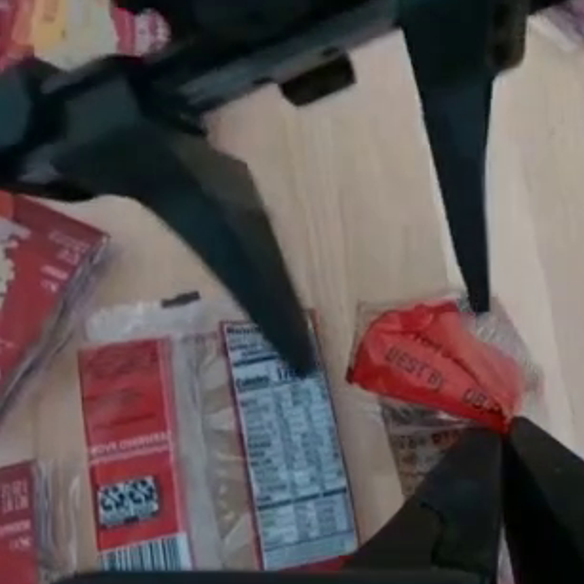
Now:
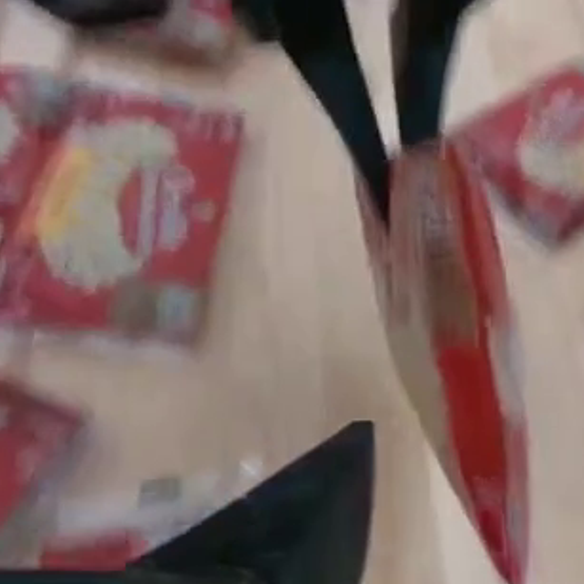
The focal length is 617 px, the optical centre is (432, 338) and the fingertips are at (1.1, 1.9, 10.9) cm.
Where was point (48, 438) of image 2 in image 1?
[70, 254]
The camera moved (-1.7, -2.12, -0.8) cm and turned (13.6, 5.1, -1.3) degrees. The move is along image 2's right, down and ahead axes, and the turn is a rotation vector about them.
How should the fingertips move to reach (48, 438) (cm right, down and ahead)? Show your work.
Same point in image 1: (70, 254)
Lens distortion: small
With the camera's turn undone = (70, 254) rotated by (-13.6, -5.1, 1.3) degrees = (-5, 391)
Shift in x = -5 - 48 = -53 px
Pixels from centre = -5 - 432 = -437 px
Depth = (focal length * move right - pixels from centre * move ahead) / shift = (617 * (-1.7) - (-437) * (-0.8)) / (-53) = (-1048.9 - 349.6) / (-53) = -1398.5 / (-53) = 26.4 cm
Right of the camera: about -16.6 cm
Down from the camera: about 4.3 cm
Offset = (right, down, depth) - fingertips = (-16.6, 4.3, 26.4) - (1.1, 1.9, 10.9) = (-17.7, 2.4, 15.5) cm
Would the fingertips close on that exact spot? no
